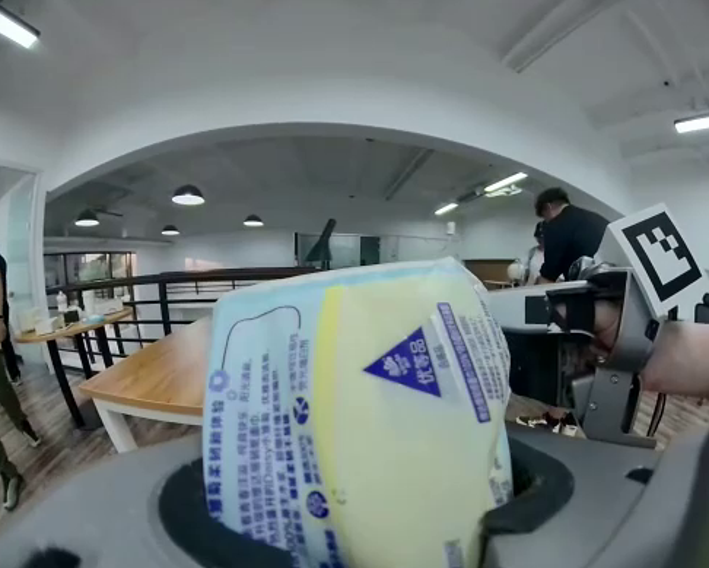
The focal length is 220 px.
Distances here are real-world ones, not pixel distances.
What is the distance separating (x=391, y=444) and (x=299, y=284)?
0.215 ft

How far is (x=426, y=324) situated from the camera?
0.073m

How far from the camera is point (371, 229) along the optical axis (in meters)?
6.067

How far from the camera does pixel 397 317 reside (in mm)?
76

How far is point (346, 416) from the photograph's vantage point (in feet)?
0.186

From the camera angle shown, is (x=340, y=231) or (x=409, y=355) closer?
(x=409, y=355)

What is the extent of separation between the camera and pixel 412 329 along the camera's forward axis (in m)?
0.073

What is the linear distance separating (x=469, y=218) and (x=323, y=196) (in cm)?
394.7

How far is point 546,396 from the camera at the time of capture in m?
0.132

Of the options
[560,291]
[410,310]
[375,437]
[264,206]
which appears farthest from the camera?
[264,206]

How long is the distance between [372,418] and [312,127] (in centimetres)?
199.4

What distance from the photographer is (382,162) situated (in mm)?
4411

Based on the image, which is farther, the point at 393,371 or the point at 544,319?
the point at 544,319

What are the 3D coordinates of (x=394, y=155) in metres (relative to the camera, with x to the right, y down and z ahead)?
(0.755, -2.572, 4.085)

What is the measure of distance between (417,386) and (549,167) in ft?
9.608

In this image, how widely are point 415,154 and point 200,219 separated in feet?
16.427

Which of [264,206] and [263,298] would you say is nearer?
[263,298]

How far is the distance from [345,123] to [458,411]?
194.3cm

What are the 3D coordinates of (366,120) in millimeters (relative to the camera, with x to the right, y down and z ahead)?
(77, -1277, 1538)

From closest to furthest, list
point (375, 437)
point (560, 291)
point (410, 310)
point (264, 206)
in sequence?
1. point (375, 437)
2. point (410, 310)
3. point (560, 291)
4. point (264, 206)

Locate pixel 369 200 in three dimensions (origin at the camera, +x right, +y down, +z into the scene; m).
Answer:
(0.403, -2.317, 5.990)

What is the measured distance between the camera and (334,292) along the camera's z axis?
3.28 inches

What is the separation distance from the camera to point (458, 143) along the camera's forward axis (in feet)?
5.376
